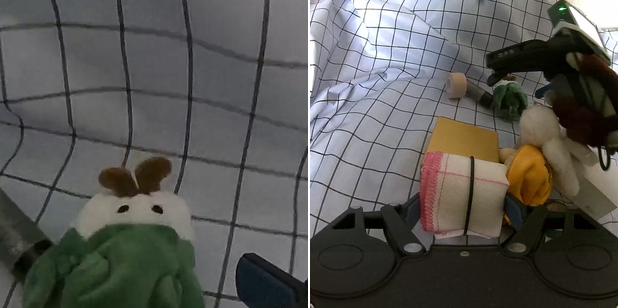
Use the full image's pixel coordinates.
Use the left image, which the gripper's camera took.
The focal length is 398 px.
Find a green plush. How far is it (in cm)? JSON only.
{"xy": [129, 282], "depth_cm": 13.1}
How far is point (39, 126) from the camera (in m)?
0.214
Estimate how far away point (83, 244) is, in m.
0.151
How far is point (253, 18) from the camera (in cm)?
13.8
